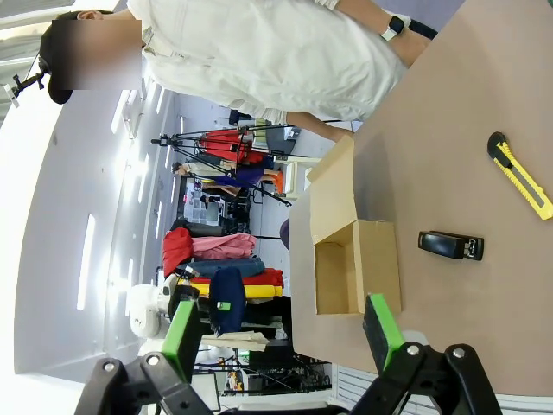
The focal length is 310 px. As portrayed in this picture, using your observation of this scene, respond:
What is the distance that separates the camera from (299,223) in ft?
3.939

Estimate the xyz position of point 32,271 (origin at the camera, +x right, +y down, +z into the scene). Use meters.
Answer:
(-1.937, 0.454, 1.914)

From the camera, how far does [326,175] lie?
77.0 cm

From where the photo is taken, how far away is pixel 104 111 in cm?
329.9

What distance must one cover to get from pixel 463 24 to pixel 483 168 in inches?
9.87

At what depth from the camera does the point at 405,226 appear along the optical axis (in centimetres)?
56.7

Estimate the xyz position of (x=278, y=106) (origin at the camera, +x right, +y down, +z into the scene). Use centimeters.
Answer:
(0.5, -27.8, 77.7)

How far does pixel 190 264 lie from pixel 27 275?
135.0 centimetres

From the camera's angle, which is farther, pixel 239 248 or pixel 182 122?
pixel 182 122

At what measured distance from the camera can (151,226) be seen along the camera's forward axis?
5495 millimetres

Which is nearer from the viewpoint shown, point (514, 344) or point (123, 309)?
point (514, 344)

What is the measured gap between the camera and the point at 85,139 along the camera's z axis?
9.416ft

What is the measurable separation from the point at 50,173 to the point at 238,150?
2452mm

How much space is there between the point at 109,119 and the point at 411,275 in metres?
4.015

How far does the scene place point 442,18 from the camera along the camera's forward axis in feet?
4.330

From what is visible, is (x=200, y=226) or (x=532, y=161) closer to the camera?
(x=532, y=161)

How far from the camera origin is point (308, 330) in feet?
3.322

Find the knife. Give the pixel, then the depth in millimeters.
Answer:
(518, 175), 313 millimeters
